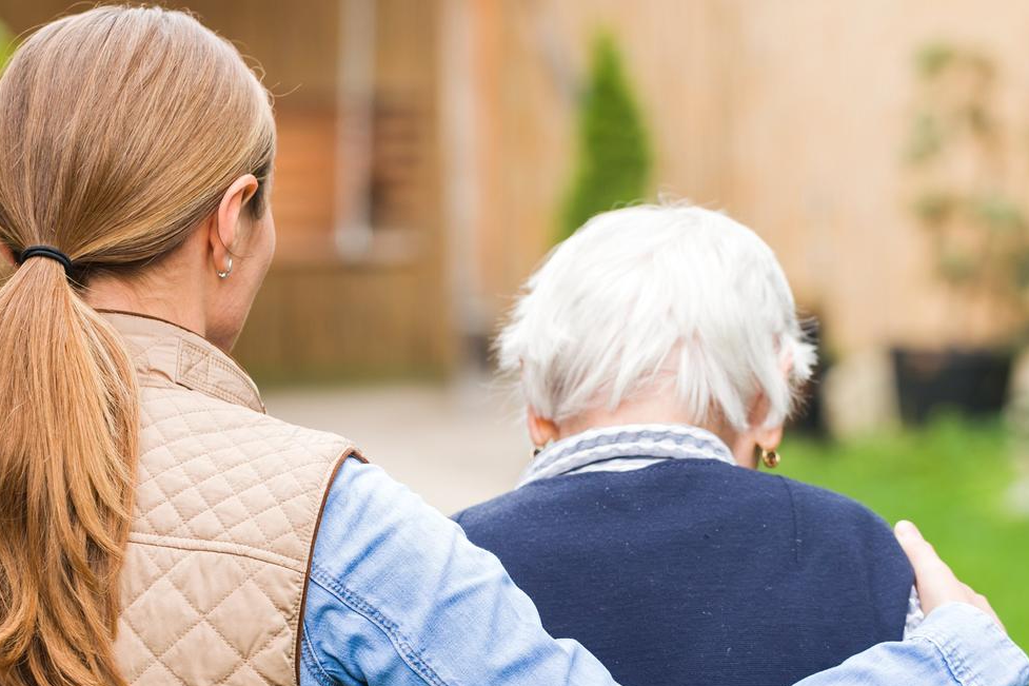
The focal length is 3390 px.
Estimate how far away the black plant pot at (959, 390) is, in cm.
851.6
